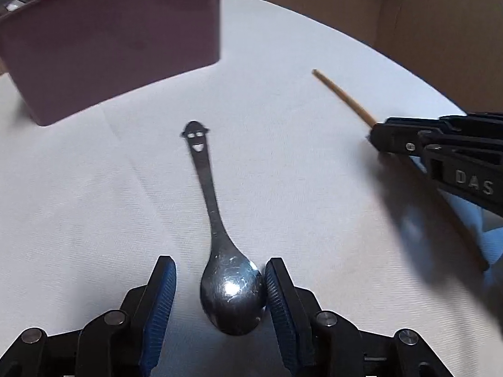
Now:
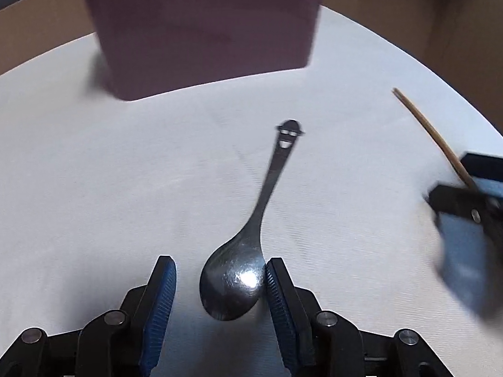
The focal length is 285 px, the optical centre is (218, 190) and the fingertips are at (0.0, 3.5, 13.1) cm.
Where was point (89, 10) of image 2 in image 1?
out of view
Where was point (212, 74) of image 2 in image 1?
[122, 87]
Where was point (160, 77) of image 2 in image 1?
[73, 98]
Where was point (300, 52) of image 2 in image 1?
[208, 49]
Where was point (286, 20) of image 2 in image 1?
[187, 20]
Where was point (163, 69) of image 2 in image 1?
[75, 90]
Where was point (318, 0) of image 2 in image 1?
out of view
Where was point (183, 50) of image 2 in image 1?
[88, 70]
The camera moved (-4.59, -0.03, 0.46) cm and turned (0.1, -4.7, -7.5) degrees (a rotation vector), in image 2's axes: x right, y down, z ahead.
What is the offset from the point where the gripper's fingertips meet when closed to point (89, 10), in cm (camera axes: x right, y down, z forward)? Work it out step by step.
Same point in image 1: out of view, so can't triangulate
Depth by eye ≈ 14.8 cm
Right of the camera ≈ -8.6 cm
Down from the camera ≈ -12.0 cm
From the fingertips = (right, down, depth) - fingertips = (-8.6, -12.0, 14.8) - (0.0, 3.5, 13.1) = (-8.6, -15.5, 1.7) cm
Between the fingers? no
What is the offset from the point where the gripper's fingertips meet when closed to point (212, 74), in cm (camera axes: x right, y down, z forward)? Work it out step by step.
Same point in image 1: (122, 87)
Lens distortion: too large to triangulate
Depth by eye ≈ 21.4 cm
Right of the camera ≈ -0.4 cm
Down from the camera ≈ -9.2 cm
From the fingertips = (right, down, depth) - fingertips = (-0.4, -9.2, 21.4) - (0.0, 3.5, 13.1) = (-0.4, -12.7, 8.3) cm
Between the fingers? no
